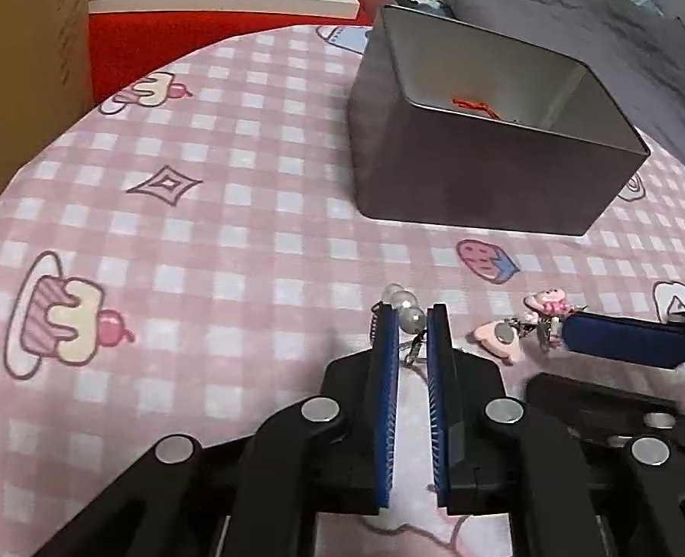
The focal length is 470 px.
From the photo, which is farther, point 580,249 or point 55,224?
point 580,249

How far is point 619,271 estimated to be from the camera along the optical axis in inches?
9.42

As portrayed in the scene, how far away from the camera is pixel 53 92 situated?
620 millimetres

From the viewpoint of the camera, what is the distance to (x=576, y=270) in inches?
9.12

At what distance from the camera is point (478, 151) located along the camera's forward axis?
188mm

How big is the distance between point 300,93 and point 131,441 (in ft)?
0.675

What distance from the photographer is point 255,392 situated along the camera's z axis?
16.2 cm

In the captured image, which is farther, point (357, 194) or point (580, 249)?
point (580, 249)

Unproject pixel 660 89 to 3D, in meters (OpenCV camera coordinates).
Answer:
(0.809, -0.461, 0.939)

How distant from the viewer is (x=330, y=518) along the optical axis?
14.2cm

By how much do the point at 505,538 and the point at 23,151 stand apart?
2.836 feet

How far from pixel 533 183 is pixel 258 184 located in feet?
0.426

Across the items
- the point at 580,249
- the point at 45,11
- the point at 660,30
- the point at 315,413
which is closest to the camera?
the point at 315,413

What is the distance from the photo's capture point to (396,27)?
226 millimetres

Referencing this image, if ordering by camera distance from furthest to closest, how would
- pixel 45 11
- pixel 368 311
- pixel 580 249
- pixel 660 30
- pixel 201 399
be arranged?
pixel 660 30 > pixel 45 11 > pixel 580 249 > pixel 368 311 > pixel 201 399

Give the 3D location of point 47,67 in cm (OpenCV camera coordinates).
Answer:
(-47.2, -29.4, 57.7)

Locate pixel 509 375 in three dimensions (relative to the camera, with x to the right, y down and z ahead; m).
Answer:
(0.068, 0.042, 0.188)

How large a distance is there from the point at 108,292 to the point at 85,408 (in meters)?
0.047

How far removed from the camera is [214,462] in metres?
0.078

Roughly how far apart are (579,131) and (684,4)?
5.862 feet

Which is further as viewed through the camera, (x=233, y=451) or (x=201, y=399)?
(x=201, y=399)

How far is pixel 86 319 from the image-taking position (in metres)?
0.158

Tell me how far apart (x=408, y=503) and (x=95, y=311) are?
0.425 feet
